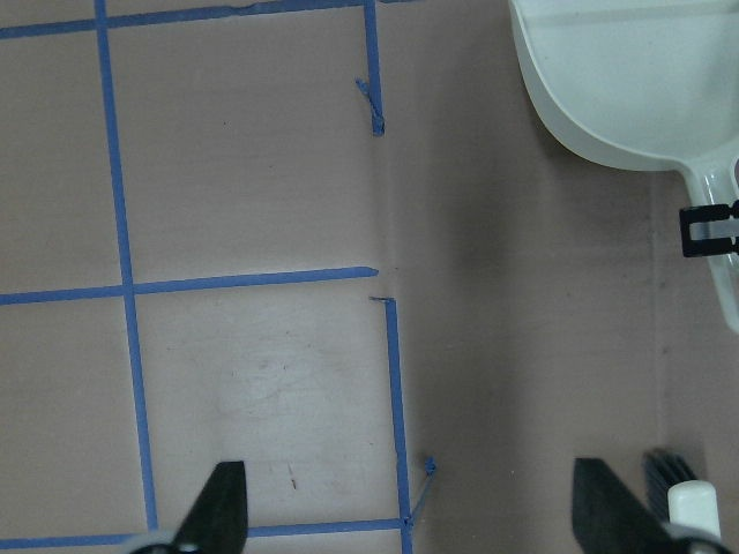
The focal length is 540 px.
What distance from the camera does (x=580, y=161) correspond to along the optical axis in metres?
0.477

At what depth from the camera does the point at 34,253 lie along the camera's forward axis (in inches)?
19.48

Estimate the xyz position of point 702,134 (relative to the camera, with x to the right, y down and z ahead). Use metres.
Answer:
(0.288, -0.127, 0.466)

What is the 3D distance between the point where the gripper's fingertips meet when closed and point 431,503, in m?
0.376

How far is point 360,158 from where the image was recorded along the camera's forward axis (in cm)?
48.2

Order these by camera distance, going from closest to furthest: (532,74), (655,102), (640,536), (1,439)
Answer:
1. (640,536)
2. (532,74)
3. (655,102)
4. (1,439)

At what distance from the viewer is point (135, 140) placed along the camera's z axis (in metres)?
0.486

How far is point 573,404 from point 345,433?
21.1cm

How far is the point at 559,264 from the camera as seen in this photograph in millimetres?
483

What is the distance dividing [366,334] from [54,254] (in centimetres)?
29.8

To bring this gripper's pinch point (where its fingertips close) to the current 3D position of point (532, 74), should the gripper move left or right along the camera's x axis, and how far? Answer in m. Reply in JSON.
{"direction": "right", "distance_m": 0.107}

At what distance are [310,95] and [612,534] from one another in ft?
1.427

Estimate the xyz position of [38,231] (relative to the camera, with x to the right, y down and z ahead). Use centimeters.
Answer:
(-30.8, -4.4, 49.3)

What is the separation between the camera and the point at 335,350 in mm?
494

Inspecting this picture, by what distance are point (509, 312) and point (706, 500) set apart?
21.6cm

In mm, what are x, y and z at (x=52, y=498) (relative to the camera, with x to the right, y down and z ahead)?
(-306, 209, 510)

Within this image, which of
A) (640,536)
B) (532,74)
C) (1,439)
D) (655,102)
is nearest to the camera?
(640,536)

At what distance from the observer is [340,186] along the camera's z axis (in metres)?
0.484

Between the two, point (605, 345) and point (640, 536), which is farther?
point (605, 345)

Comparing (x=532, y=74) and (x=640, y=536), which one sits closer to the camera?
(x=640, y=536)

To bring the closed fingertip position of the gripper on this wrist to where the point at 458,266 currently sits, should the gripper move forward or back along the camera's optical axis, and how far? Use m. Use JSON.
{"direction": "forward", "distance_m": 0.325}

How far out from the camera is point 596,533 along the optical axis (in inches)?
5.20

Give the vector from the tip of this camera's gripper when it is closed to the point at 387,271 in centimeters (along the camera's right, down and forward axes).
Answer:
(0.1, -6.4, 32.7)

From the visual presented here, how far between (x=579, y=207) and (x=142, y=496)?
1.597 feet

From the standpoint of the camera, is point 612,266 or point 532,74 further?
point 612,266

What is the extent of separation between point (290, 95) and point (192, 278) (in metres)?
0.189

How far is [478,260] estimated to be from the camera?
1.590ft
